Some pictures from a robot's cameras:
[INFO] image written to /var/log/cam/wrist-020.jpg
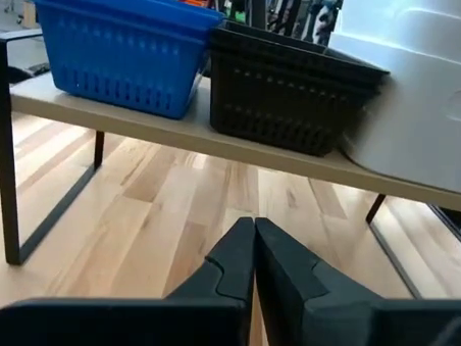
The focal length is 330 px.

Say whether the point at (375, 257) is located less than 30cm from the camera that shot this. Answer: no
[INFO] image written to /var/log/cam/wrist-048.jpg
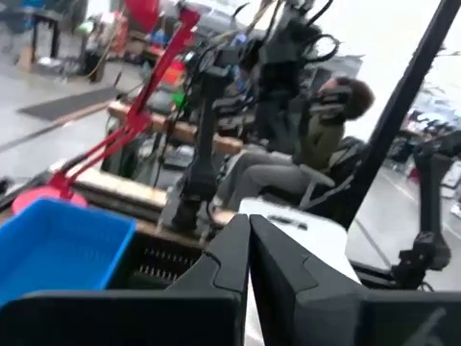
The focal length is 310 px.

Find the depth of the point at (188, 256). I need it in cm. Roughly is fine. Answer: 36
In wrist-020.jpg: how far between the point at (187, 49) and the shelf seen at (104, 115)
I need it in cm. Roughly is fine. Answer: 7
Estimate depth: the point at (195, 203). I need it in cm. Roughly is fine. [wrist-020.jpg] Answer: 41
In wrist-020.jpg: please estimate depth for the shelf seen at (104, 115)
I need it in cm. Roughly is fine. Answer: 21
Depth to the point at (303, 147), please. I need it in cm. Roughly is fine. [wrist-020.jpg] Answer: 24
